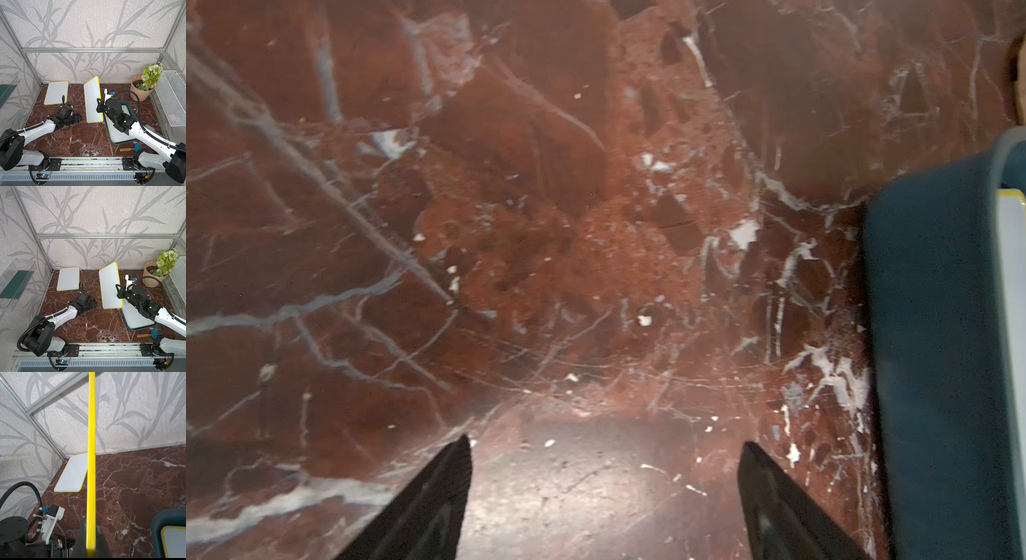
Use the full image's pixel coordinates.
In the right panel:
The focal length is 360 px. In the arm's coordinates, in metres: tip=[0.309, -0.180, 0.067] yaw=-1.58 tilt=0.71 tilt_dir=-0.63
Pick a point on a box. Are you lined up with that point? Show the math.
Box: pixel (931, 328)
Where the gripper would land if it went straight down: (540, 401)
Offset right in the picture ≈ 0.210 m
Offset up in the picture ≈ 0.022 m
Picture right, in the arm's axes = (cos(yaw), sin(yaw)) = (cos(-1.58), sin(-1.58)) = (-0.009, -1.000)
Picture up, in the arm's axes = (-sin(yaw), cos(yaw)) = (1.000, -0.009)
Move = offset right × picture right + offset up × picture up = 0.210 × (-0.009, -1.000) + 0.022 × (1.000, -0.009) = (0.020, -0.210) m
Target = tip + move = (0.309, -0.180) + (0.020, -0.210) = (0.329, -0.390) m
Distance to move = √(0.020² + (-0.210)²) = 0.211 m
Lined up (within 0.02 m)? 0.211 ≥ 0.02, so no
